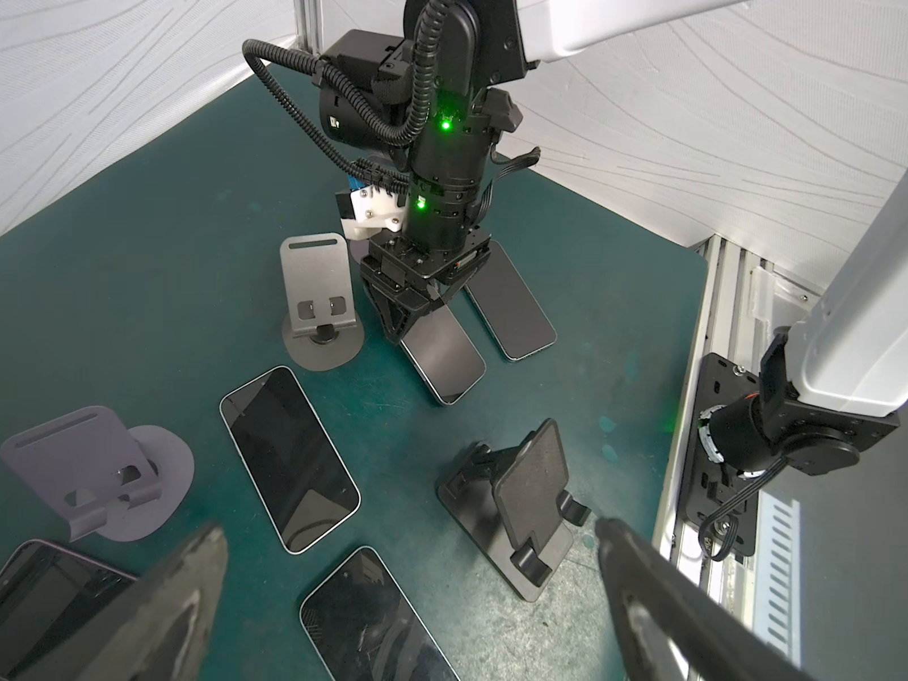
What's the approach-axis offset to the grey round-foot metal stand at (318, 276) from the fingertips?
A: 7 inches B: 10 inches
B
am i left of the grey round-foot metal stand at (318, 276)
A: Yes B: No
B
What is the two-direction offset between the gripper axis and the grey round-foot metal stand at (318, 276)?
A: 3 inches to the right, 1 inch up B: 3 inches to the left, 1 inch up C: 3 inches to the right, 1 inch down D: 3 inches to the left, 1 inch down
D
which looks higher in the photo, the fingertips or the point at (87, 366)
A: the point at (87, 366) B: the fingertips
A
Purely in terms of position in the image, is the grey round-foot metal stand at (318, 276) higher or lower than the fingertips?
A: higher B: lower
A
